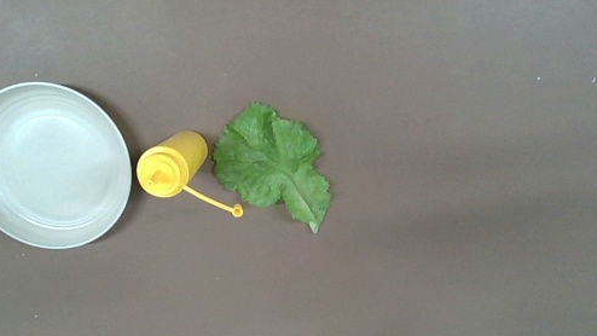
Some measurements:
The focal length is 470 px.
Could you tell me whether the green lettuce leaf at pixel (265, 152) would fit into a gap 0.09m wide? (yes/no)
No
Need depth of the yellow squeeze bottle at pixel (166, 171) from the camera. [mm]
411mm
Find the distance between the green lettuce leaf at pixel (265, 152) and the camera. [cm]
55cm
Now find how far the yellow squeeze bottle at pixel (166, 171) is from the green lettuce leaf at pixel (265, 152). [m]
0.16m
